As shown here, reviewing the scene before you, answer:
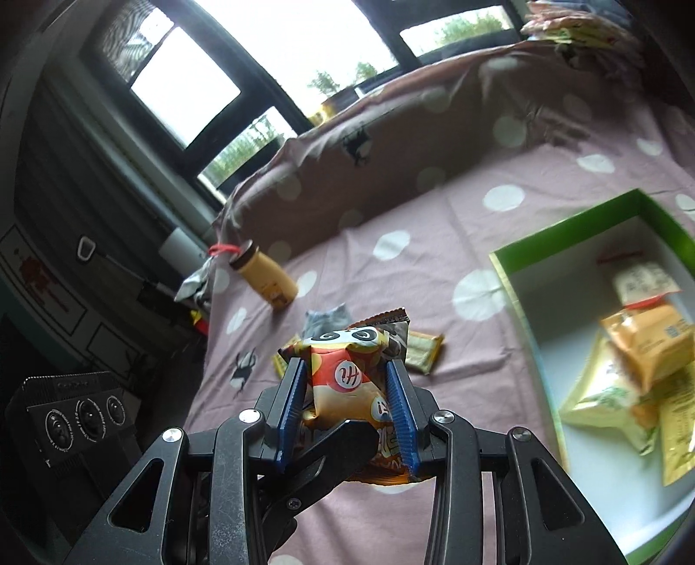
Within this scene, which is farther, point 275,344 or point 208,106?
point 208,106

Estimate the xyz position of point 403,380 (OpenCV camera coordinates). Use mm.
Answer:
(22, 31, 97)

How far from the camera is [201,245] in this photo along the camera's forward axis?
1.210m

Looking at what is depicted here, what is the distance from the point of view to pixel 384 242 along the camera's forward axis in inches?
17.54

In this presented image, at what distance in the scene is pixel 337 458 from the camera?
0.076m

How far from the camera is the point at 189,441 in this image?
0.065 meters

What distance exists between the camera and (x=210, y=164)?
3.884 feet

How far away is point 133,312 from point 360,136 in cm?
211.7

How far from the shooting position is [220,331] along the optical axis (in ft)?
2.022

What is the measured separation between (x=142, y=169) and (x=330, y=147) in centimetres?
116.0

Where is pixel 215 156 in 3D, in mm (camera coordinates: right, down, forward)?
(-661, -717, 1115)

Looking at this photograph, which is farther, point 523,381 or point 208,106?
point 208,106

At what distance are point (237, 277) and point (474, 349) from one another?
626mm

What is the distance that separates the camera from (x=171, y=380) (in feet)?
5.530

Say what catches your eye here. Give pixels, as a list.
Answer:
- green box [578,226]

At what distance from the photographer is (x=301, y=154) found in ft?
1.874

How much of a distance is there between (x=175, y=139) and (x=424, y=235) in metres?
1.385
